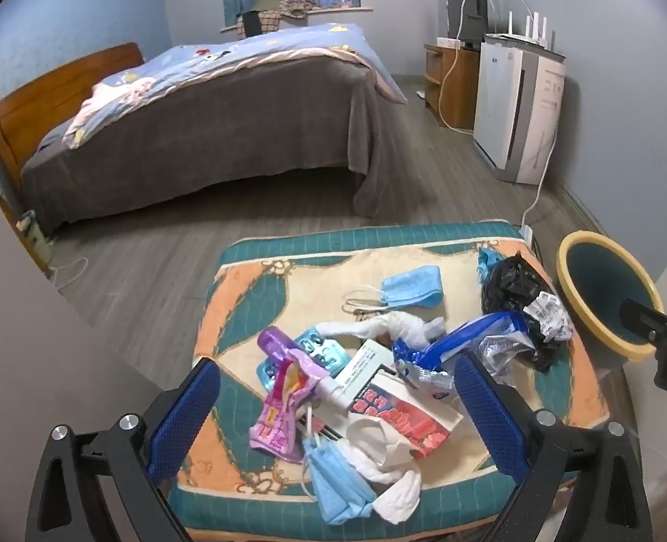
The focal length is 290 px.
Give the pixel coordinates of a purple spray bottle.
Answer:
(281,348)

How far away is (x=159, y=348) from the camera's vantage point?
61.5 cm

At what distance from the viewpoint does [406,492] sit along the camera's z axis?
17.8cm

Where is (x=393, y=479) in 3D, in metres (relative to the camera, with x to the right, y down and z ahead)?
(0.051, 0.178, 0.199)

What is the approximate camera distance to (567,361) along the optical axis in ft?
0.872

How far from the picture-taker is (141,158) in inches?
33.22

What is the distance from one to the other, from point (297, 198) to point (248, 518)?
3.078ft

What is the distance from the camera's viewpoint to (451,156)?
3.861ft

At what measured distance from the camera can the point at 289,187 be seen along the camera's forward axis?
105.3 centimetres

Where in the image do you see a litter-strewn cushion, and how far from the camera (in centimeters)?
(243, 291), 40.2 centimeters

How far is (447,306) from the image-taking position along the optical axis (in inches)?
14.22

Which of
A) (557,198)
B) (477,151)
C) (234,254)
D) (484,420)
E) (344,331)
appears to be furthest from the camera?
(477,151)

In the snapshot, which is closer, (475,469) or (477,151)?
(475,469)

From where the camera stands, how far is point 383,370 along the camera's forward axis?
28.9 centimetres

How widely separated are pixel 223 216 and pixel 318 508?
943 millimetres

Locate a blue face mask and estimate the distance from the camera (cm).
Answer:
(333,490), 19.7 cm

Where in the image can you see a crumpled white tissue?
(385, 466)

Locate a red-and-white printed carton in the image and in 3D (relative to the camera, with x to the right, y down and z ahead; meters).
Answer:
[404,414], at (0.063, 0.127, 0.230)

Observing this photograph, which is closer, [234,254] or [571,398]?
[571,398]

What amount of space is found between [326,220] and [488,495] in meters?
0.816

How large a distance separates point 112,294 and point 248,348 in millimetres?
756

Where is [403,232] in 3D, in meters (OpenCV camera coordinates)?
(0.110, -0.061, 0.447)

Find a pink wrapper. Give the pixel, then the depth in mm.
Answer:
(279, 414), 262 mm
